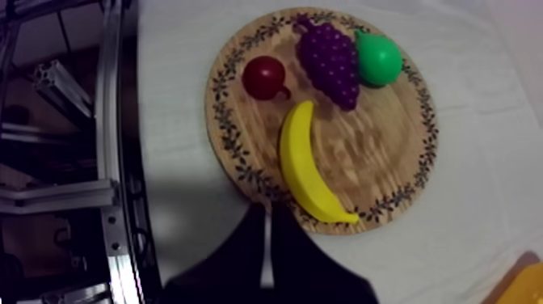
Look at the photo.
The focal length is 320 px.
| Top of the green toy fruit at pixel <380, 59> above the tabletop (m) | 0.054 |
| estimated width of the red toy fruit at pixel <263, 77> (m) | 0.048 |
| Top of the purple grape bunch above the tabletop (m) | 0.046 |
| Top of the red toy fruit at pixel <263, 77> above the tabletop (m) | 0.041 |
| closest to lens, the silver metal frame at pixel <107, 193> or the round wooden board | silver metal frame |
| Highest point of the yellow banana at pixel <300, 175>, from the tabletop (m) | 0.040 |
